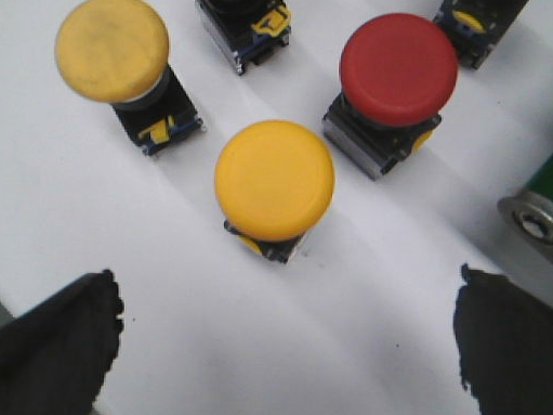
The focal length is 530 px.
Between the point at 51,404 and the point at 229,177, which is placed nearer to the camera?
the point at 51,404

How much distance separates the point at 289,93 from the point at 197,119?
0.047 metres

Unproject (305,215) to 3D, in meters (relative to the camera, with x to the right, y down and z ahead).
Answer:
(0.009, 0.002, 0.162)

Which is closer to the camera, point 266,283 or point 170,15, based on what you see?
point 266,283

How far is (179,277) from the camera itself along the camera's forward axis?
23.4cm

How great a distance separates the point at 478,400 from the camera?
4.14 inches

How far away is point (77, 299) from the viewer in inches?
3.77

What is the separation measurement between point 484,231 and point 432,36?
9.8 cm

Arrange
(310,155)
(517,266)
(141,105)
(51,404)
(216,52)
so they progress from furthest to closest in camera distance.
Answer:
(216,52) → (517,266) → (141,105) → (310,155) → (51,404)

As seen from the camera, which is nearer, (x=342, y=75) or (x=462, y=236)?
(x=342, y=75)

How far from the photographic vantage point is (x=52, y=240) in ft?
0.790

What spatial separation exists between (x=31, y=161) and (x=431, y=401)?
0.204 metres

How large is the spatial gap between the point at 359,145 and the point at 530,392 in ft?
0.459

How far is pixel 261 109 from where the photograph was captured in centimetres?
24.8

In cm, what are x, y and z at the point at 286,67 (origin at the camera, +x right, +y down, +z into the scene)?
(0.5, -6.7, 25.1)

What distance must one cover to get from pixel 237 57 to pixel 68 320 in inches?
6.55

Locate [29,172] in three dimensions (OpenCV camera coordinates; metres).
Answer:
(-0.113, -0.016, 0.247)

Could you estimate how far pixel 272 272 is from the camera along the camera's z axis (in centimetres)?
23.3

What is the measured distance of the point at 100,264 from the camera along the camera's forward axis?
23.8 centimetres

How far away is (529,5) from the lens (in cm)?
25.0

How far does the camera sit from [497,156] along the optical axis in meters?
0.237

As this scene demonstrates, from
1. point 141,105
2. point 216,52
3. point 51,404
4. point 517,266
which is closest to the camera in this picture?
point 51,404

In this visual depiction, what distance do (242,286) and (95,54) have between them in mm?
111
